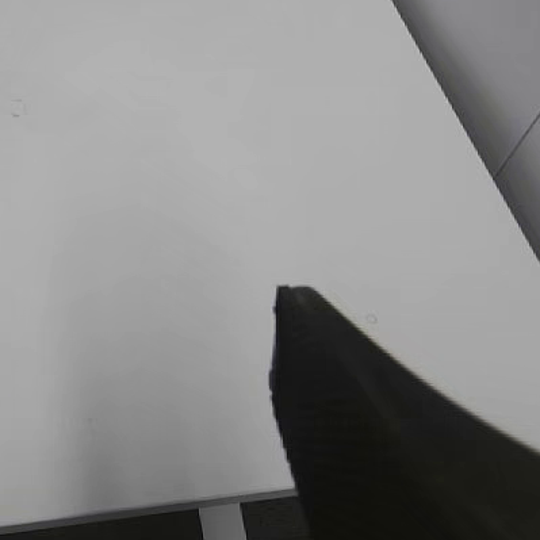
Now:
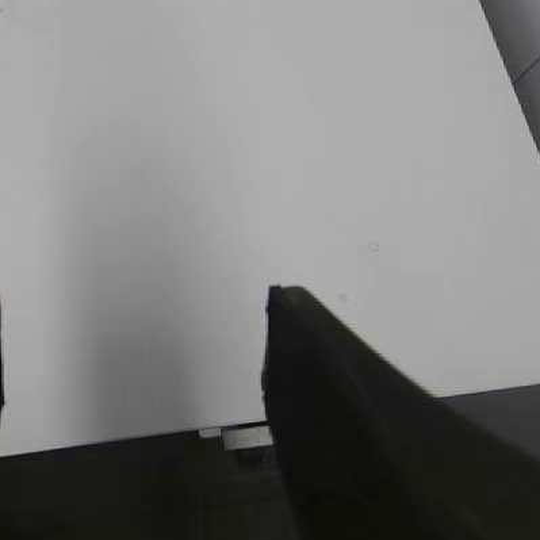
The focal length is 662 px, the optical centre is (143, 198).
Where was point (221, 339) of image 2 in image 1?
[222, 404]
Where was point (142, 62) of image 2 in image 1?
[140, 150]
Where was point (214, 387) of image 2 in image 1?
[216, 455]
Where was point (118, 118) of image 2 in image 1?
[116, 197]
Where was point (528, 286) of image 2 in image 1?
[534, 352]
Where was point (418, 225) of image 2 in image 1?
[415, 293]
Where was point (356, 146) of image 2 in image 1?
[346, 222]
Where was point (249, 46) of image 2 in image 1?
[239, 137]
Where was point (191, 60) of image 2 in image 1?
[185, 148]
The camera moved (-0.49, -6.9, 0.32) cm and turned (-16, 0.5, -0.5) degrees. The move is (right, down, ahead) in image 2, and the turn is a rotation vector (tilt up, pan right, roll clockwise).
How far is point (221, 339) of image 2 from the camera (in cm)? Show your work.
In image 1: (222, 404)
Lens distortion: small
Without the rotation = (222, 404) rotated by (16, -0.5, 0.5) degrees = (212, 213)
Disparity in y = 213 - 339 = -126 px
Pixels from centre = 213 - 198 = 15 px
Depth = (focal length * move down - pixels from centre * move ahead) / disparity = (662 * (-6.9) - 15 * 0.32) / (-126) = (-4567.8 - 4.8) / (-126) = -4572.6 / (-126) = 36.3 cm
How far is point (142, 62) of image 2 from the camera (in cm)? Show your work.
In image 1: (140, 150)
Lens distortion: small
Without the rotation = (140, 150) rotated by (16, -0.5, 0.5) degrees = (135, -45)
Disparity in y = -45 - 62 = -107 px
Pixels from centre = -45 - 198 = -243 px
Depth = (focal length * move down - pixels from centre * move ahead) / disparity = (662 * (-6.9) - (-243) * 0.32) / (-107) = (-4567.8 - (-77.76)) / (-107) = -4490.04 / (-107) = 42.0 cm
